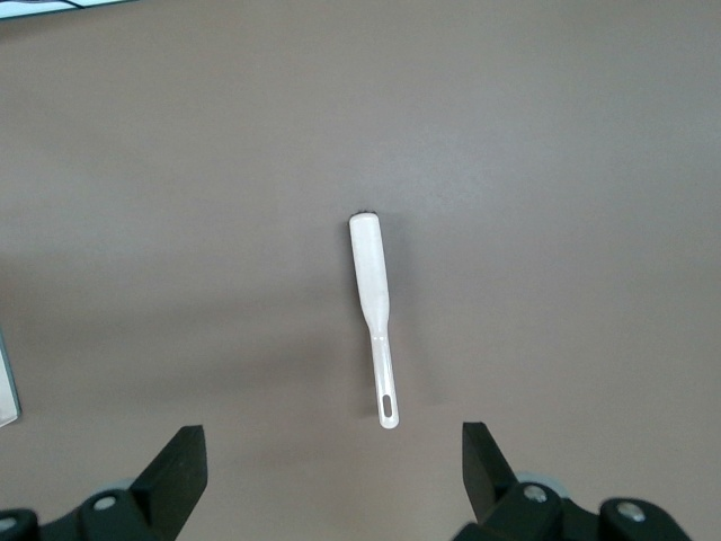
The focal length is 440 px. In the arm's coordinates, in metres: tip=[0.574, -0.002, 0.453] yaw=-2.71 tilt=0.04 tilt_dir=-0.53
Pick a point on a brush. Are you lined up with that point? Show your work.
Brush: at (373, 295)
Where the gripper would land: (359, 291)
Offset right in the image: about 0.019 m
Offset up in the image: about -0.005 m
Image right, in the arm's axes = (cos(yaw), sin(yaw)) = (cos(-2.71), sin(-2.71)) = (-0.908, -0.418)
Image up, in the arm's axes = (-sin(yaw), cos(yaw)) = (0.418, -0.908)
Move = offset right * image right + offset up * image up = 0.019 * (-0.908, -0.418) + (-0.005) * (0.418, -0.908) = (-0.019, -0.003) m
Target = tip + move = (0.574, -0.002) + (-0.019, -0.003) = (0.555, -0.005) m
Distance to move = sqrt((-0.019)^2 + (-0.003)^2) = 0.019 m
Lined up (within 0.02 m)? 0.019 < 0.02, so yes
